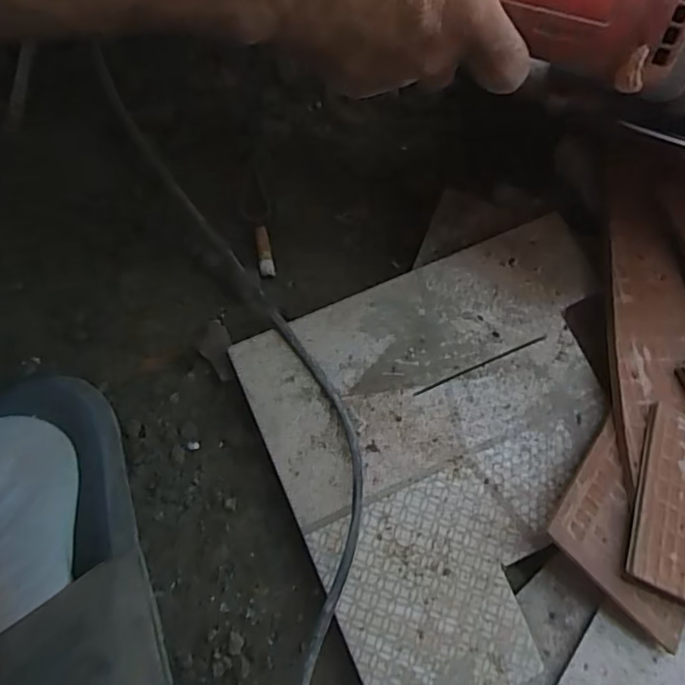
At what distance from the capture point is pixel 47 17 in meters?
0.20

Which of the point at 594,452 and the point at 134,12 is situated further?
the point at 594,452

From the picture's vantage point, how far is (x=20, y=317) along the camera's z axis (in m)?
0.39

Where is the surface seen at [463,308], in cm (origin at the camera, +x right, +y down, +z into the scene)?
(8.0, -2.3, 38.3)

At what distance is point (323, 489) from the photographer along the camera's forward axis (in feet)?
1.14

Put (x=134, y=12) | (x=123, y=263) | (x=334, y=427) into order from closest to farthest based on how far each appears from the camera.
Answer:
(x=134, y=12), (x=334, y=427), (x=123, y=263)

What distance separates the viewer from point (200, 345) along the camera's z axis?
38.8 cm

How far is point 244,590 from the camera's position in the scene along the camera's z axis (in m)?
0.35

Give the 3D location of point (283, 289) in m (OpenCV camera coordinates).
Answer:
(-0.042, -0.038, 0.410)

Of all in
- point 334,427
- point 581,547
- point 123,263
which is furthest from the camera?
point 123,263

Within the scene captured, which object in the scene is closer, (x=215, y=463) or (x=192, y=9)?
(x=192, y=9)

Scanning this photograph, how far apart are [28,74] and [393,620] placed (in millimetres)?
463

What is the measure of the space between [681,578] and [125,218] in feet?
1.36

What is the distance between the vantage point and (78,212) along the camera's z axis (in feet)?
1.38

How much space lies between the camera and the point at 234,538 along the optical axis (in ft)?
1.19

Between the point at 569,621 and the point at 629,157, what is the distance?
29.7 cm

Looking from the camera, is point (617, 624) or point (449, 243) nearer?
point (617, 624)

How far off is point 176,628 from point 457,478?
0.623ft

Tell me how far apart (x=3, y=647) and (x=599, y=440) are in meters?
0.32

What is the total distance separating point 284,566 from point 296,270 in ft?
0.65

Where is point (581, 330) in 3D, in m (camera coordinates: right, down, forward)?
(0.157, -0.008, 0.381)

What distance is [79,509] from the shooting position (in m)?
0.32

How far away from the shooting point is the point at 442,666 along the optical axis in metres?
0.32
